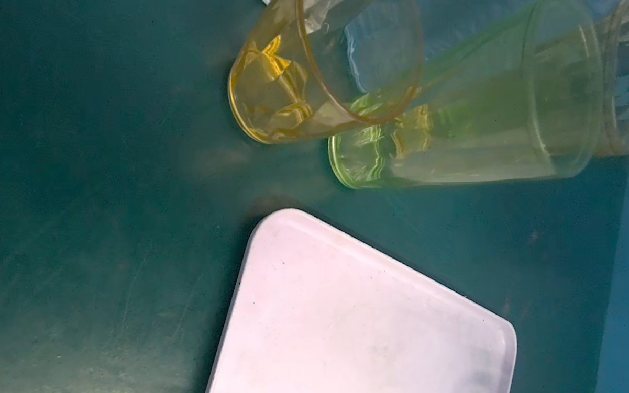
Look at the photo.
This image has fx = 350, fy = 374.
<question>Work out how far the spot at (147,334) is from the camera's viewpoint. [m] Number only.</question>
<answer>0.185</answer>
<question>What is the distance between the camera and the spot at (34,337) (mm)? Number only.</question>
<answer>148</answer>
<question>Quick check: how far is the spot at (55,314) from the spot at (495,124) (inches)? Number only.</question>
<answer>9.3</answer>
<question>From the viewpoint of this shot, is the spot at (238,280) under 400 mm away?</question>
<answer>yes</answer>
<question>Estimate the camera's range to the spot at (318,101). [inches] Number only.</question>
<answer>7.2</answer>
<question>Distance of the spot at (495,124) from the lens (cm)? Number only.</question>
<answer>19.5</answer>
